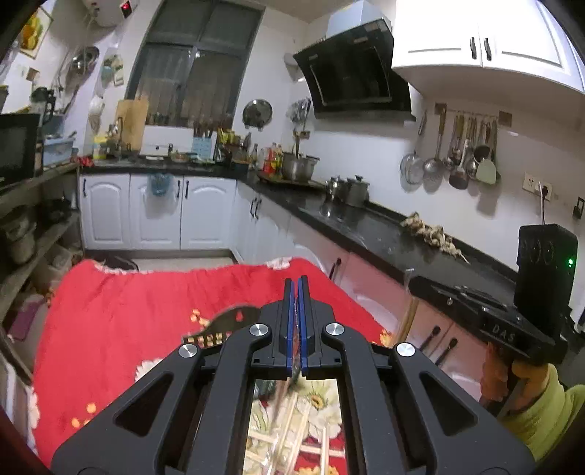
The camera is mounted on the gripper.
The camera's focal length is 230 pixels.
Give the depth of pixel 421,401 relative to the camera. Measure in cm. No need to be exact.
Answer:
4 centimetres.
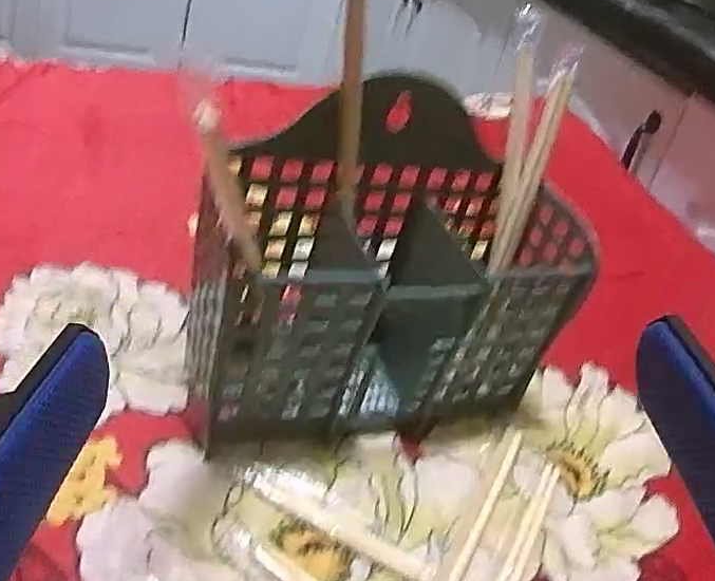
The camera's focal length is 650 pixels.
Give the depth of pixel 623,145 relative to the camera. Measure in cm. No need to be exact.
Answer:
72 centimetres.
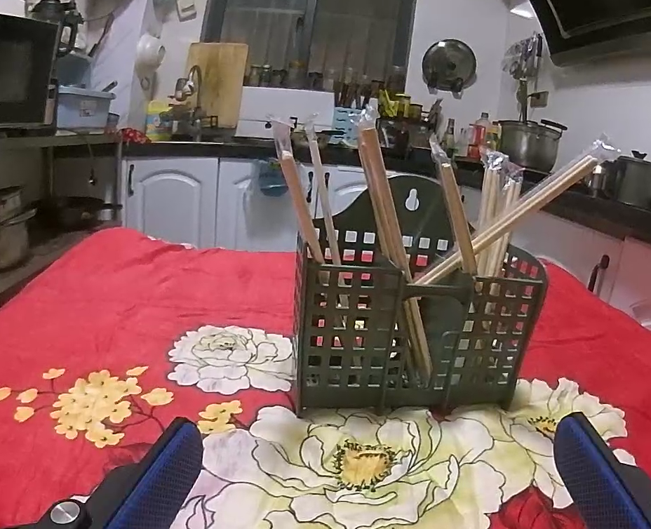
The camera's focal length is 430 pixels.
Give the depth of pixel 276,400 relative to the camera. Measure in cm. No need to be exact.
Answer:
29 centimetres.
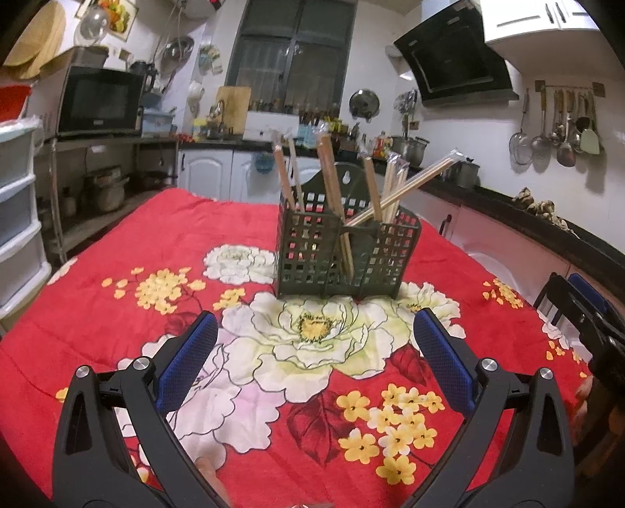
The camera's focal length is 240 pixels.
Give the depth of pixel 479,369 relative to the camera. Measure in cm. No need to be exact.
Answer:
6 centimetres.
